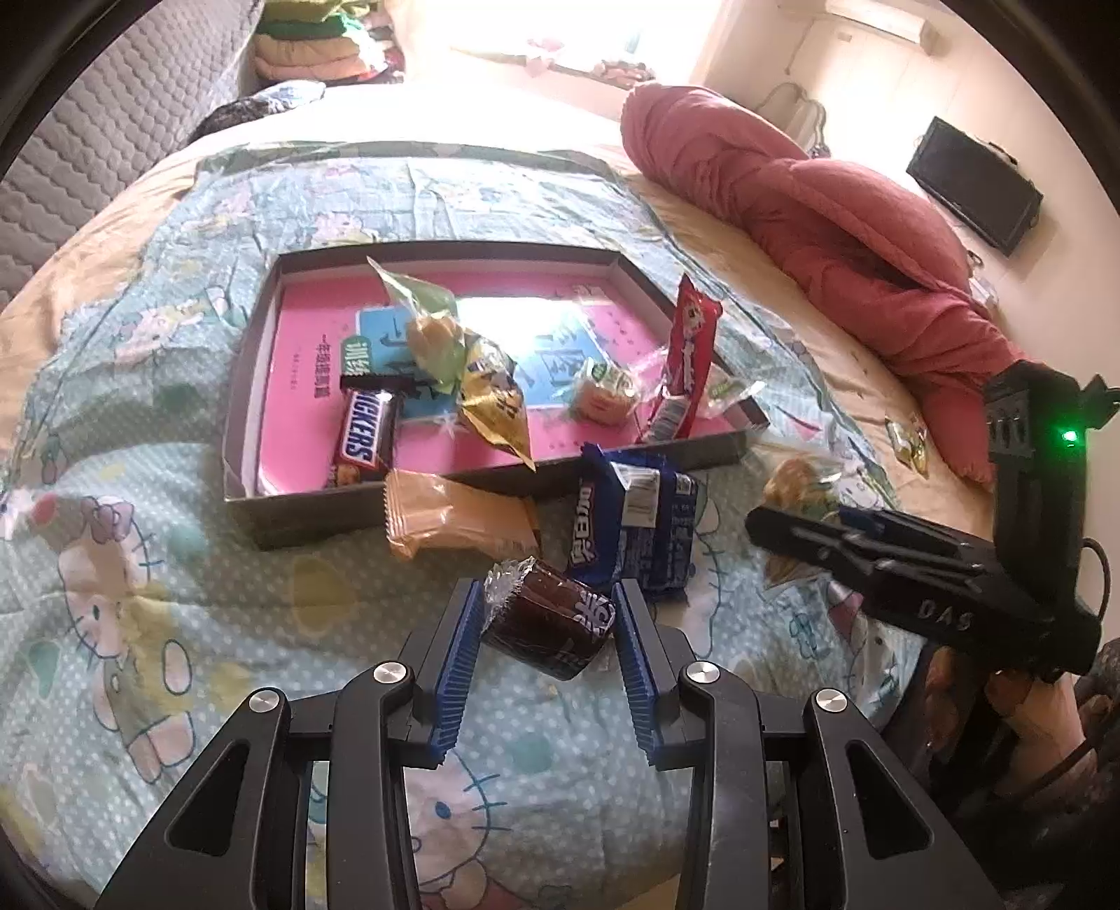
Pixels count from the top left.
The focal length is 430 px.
For this image, determine the depth of the small sweet seen at [906, 437]. Round it. Reply in plain English. Don't guess: give "None" if it isn't shown. Answer: Depth: 0.39 metres.
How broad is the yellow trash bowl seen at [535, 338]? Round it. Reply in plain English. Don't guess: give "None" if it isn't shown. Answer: None
Where in the image can you see a dark brown wrapped candy? Don't guess: give "None" if it isn't shown. Answer: [550, 619]
Give the pixel coordinates of a red quilt. Don't guess: give "None" if it isn't shown. Answer: [840, 237]
Find the blue packet and give the pixel. Don't guess: give "None" if it isn't shown. Answer: [633, 531]
